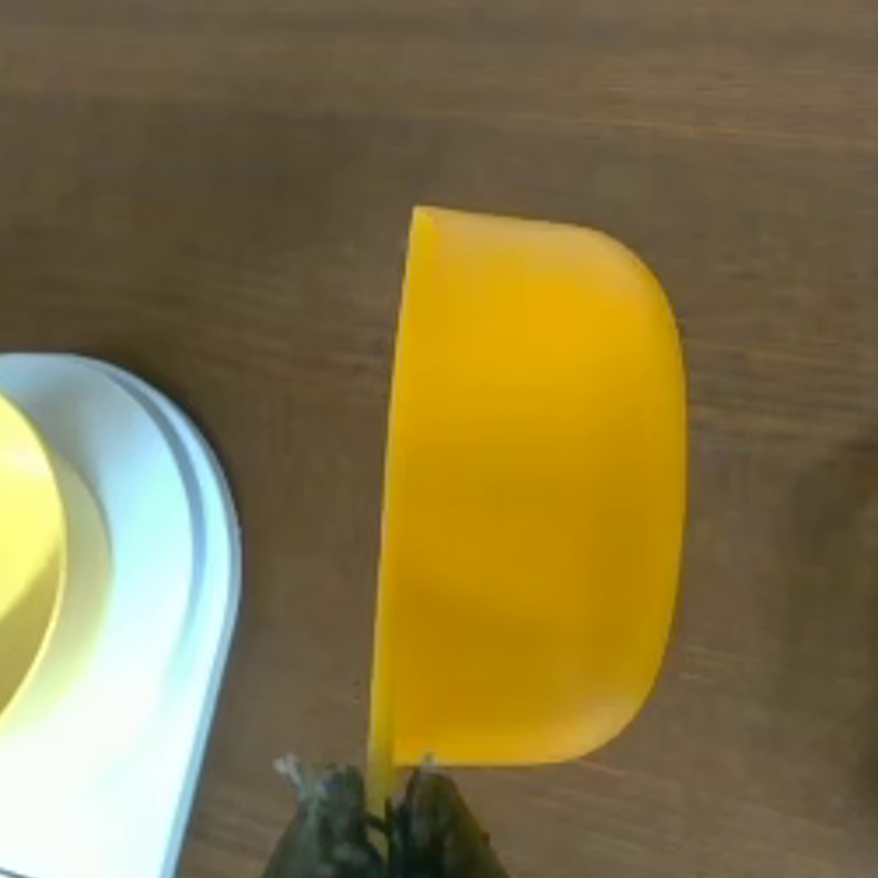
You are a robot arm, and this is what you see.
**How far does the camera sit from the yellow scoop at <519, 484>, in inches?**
4.0 in.

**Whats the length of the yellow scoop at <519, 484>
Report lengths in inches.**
2.1 in.

